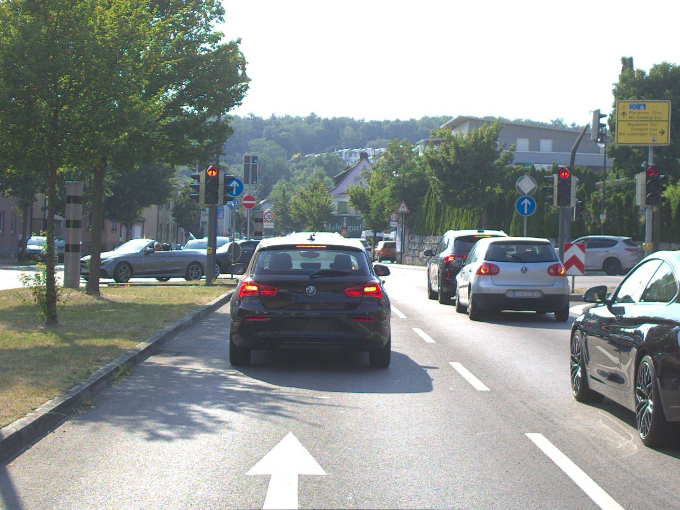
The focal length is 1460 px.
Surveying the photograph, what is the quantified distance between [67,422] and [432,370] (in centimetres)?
579

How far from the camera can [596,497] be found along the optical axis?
8.38 m

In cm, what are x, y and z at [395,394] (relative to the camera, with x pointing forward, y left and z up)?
(1358, -52, -129)

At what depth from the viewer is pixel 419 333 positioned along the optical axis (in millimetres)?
21412

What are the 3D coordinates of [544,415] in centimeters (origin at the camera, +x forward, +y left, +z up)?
(1211, -170, -133)

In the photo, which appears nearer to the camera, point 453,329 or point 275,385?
point 275,385

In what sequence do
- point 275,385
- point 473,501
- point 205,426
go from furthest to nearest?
point 275,385 > point 205,426 > point 473,501

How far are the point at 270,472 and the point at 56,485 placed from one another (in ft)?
4.52

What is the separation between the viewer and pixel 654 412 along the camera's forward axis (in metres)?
10.3

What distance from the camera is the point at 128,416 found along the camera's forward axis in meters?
11.7

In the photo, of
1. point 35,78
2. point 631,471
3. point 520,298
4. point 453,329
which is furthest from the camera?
point 520,298

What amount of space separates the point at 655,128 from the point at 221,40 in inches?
601

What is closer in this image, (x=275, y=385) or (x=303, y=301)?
(x=275, y=385)

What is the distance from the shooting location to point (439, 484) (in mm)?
8738

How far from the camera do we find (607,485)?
886 cm

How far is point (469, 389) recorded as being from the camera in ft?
45.9

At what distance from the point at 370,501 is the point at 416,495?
1.06 feet

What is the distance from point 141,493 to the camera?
8328mm

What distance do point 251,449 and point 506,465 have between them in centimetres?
178

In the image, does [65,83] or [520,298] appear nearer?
[65,83]

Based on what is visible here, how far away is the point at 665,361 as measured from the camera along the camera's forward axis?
10372mm

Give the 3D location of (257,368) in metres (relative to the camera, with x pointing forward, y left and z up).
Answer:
(15.90, 0.90, -1.23)

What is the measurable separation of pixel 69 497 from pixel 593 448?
13.1ft
